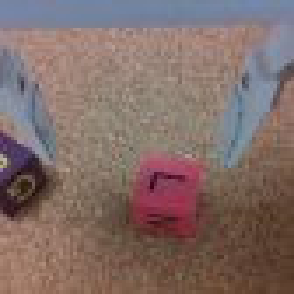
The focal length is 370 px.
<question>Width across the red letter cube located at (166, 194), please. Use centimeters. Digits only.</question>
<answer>3.3</answer>
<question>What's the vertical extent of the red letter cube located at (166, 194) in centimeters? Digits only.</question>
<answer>3.5</answer>
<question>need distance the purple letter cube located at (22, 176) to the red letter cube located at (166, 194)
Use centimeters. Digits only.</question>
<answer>9.0</answer>
